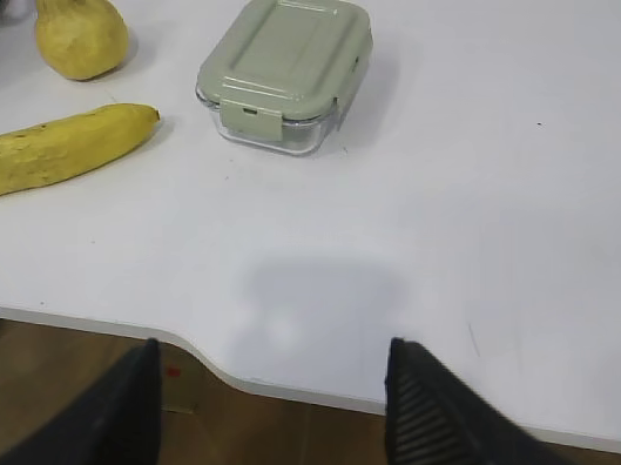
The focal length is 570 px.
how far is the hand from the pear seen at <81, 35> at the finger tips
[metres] Something like 0.426 meters.
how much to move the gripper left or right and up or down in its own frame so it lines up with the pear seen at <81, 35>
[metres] The gripper should go 0.143 meters left and 0.044 meters up.
